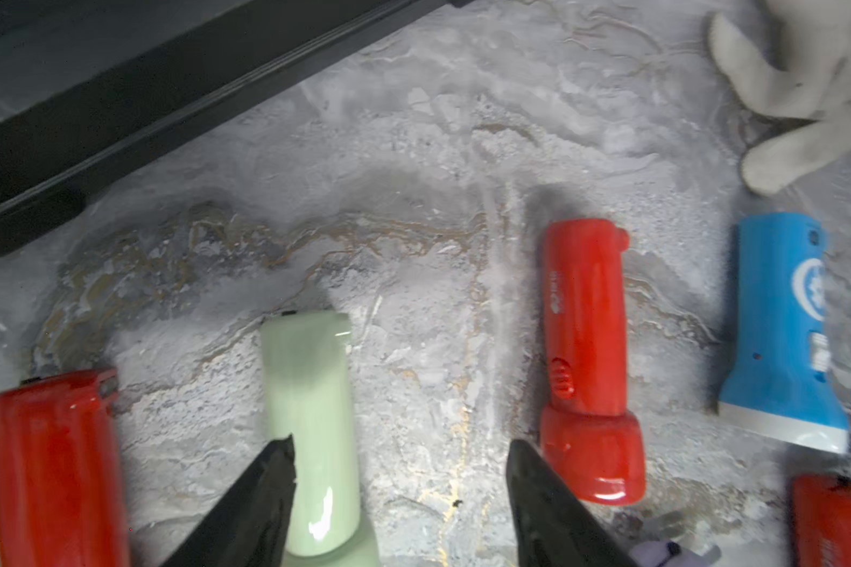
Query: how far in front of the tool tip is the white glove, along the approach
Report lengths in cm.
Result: 17.3 cm
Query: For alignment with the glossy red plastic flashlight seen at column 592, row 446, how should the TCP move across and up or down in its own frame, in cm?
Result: Right by 8.7 cm and down by 5.6 cm
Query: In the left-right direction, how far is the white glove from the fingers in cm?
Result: Right by 24.4 cm
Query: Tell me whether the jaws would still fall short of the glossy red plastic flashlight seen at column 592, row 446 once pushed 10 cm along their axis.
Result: No
